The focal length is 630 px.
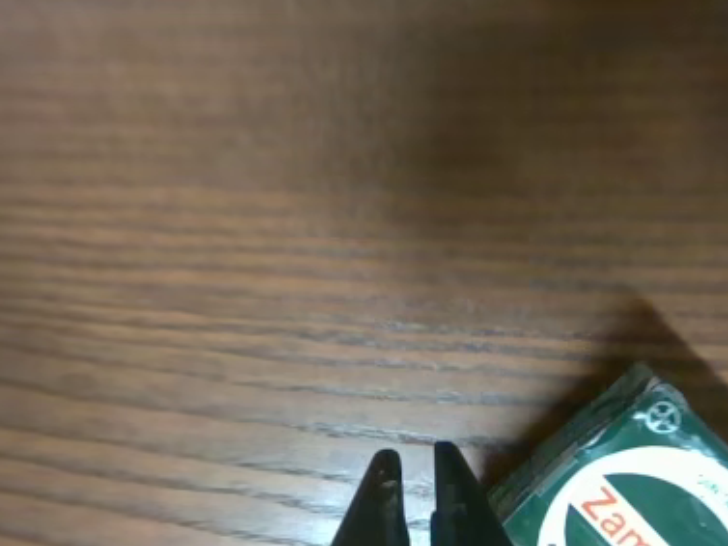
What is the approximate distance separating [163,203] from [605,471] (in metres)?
0.139

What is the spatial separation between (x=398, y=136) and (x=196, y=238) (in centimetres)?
6.5

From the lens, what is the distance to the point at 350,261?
0.581 ft

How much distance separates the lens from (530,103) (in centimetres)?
16.8

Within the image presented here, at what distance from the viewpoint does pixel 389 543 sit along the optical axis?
68 mm

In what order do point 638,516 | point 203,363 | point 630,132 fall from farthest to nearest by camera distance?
point 203,363
point 630,132
point 638,516

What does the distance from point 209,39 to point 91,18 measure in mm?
37

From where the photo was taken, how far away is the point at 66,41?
0.625 feet

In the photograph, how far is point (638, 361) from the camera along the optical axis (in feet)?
0.534

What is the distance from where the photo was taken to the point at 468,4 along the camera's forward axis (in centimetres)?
17.0

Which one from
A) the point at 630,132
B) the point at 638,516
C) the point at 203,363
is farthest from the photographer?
the point at 203,363

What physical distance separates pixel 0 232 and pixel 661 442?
0.632ft

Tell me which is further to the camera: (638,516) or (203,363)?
(203,363)

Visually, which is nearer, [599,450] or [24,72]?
[599,450]

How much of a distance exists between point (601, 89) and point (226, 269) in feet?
0.378

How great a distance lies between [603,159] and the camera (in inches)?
6.49

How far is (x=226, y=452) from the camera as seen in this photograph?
0.603ft

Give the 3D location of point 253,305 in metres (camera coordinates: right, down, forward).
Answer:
(-0.031, 0.009, 0.182)

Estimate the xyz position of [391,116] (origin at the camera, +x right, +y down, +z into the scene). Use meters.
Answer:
(0.008, -0.044, 0.174)

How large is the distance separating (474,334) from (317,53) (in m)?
0.090

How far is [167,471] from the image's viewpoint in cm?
18.7

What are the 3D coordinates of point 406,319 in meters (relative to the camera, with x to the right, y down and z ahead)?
(0.012, 0.013, 0.175)

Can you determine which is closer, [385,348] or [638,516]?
[638,516]
